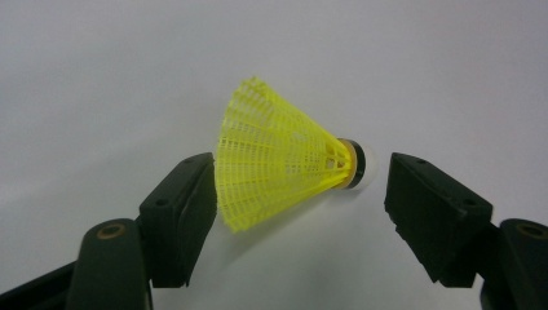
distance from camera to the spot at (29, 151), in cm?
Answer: 12.9
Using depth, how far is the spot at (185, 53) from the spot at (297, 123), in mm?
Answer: 96
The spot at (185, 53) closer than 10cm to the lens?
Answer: no
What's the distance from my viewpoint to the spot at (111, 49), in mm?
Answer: 156
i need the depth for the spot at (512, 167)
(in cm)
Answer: 19.2
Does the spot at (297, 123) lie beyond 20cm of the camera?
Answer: no
